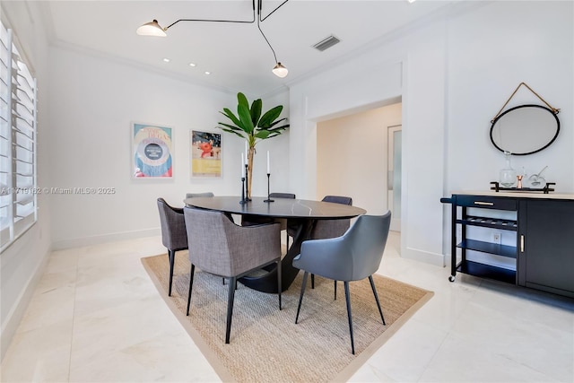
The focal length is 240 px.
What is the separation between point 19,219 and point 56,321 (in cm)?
79

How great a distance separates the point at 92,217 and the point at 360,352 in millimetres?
4142

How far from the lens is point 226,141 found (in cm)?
518

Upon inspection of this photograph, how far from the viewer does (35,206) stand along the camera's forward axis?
90.0 inches

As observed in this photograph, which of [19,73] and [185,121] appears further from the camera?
[185,121]

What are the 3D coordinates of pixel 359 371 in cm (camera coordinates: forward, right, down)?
(131, 39, 98)

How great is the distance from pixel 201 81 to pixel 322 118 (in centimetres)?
244

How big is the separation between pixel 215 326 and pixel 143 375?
0.49 m

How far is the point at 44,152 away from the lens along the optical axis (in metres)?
3.00

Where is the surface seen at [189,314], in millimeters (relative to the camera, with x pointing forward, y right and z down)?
(1854, -747, 944)

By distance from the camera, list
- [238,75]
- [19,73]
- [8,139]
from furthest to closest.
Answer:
[238,75] > [19,73] > [8,139]

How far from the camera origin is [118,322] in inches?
68.7

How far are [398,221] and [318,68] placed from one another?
319 cm

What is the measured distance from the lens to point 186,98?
457cm

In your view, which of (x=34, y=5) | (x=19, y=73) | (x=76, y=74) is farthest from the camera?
(x=76, y=74)

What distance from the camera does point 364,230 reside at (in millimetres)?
1477

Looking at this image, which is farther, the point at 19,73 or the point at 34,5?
the point at 34,5

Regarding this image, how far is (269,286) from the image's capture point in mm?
2123

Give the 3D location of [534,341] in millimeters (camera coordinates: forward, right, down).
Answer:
(1544, 1587, 958)

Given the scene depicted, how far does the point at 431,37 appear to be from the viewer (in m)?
2.85

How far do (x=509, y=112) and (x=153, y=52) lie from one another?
4554 mm

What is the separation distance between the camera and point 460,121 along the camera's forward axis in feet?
8.88

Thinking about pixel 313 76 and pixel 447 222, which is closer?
pixel 447 222
